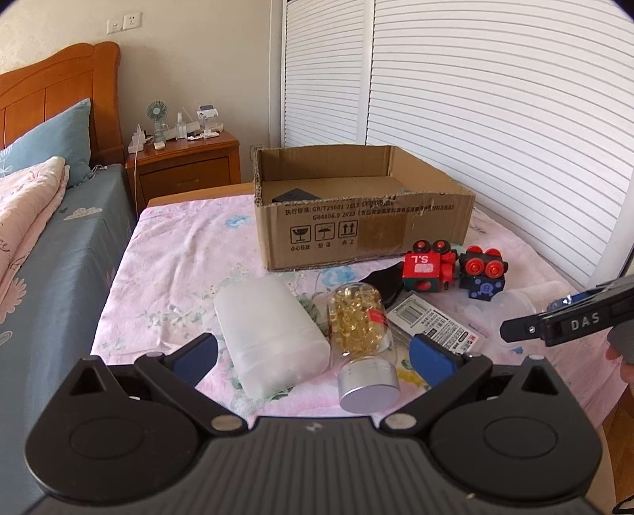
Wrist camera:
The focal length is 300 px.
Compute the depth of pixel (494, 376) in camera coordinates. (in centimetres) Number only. 7.9
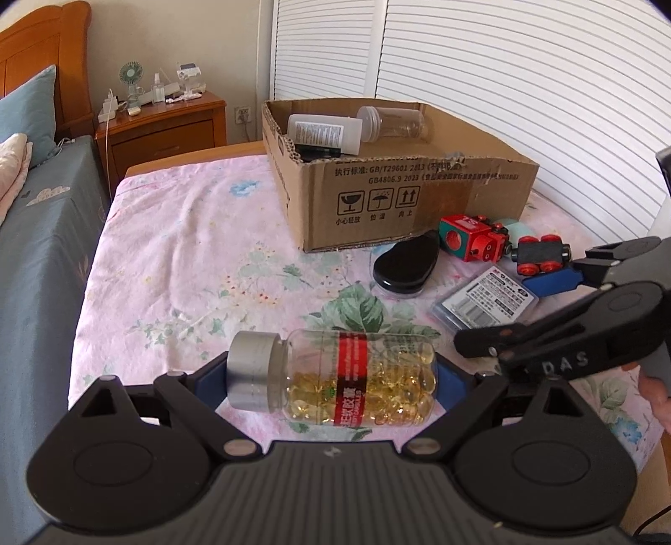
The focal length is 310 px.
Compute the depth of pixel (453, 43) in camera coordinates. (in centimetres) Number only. 48.7
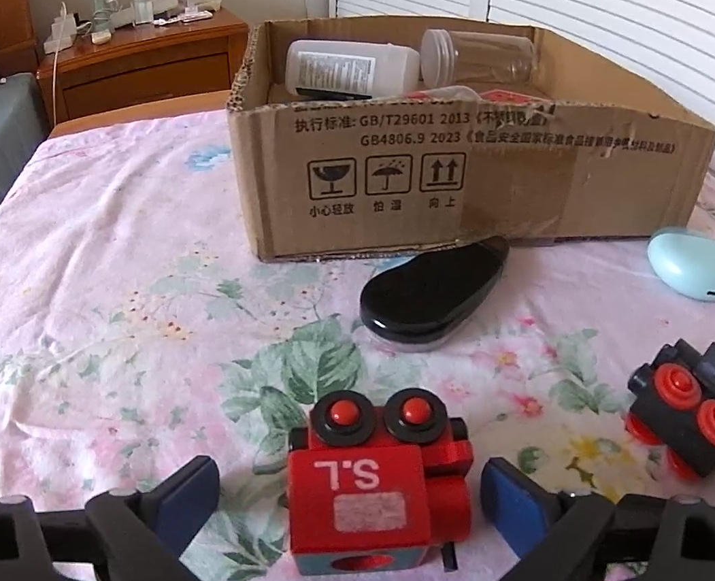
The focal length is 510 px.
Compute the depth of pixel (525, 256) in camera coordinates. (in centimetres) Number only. 24.4
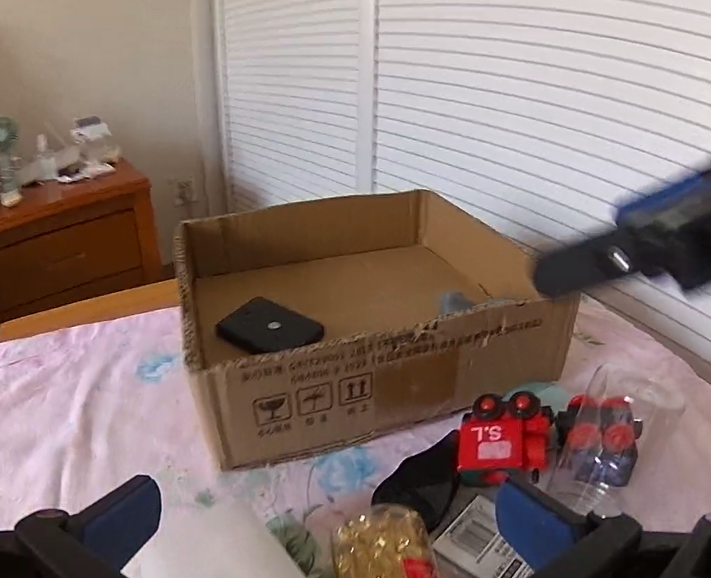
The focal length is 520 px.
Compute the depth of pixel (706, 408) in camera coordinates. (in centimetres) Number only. 32.5
